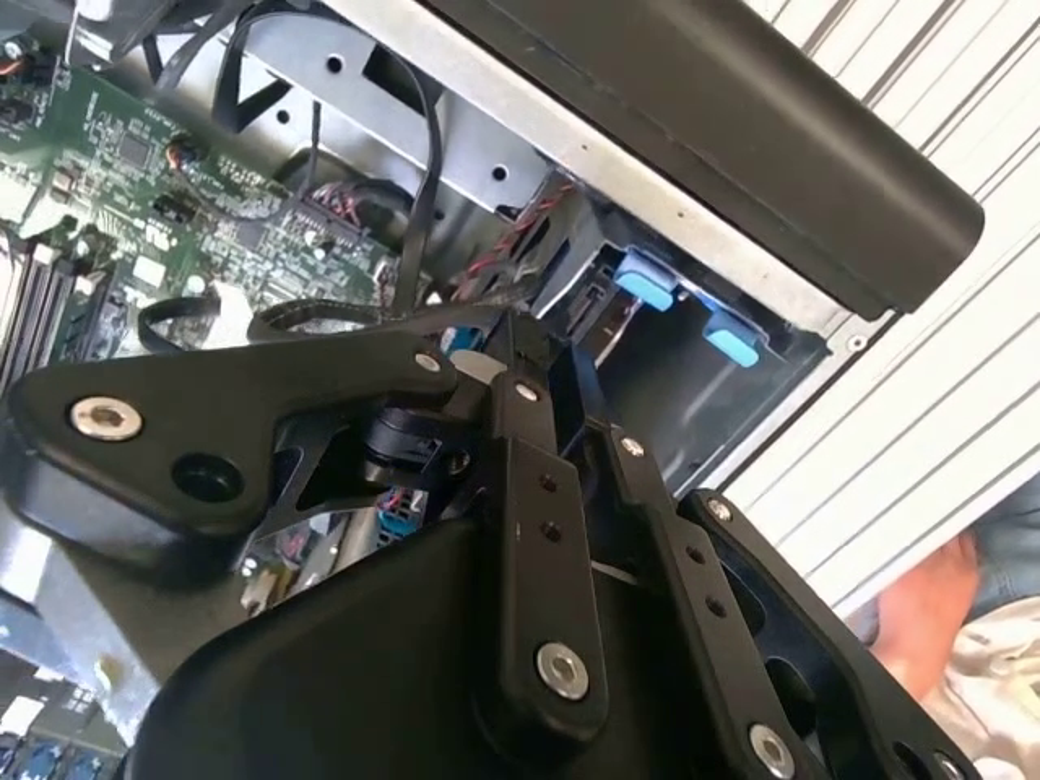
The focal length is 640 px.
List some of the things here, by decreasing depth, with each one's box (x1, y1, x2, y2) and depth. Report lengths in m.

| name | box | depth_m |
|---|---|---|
| green circuit board | [0, 70, 388, 310] | 0.287 |
| black flat cable | [387, 50, 444, 317] | 0.224 |
| black flat cable | [211, 0, 310, 133] | 0.218 |
| blue plastic latch | [704, 310, 760, 369] | 0.177 |
| black flat cable | [141, 34, 164, 84] | 0.173 |
| blue plastic latch | [614, 252, 676, 312] | 0.169 |
| black flat cable | [156, 0, 255, 91] | 0.155 |

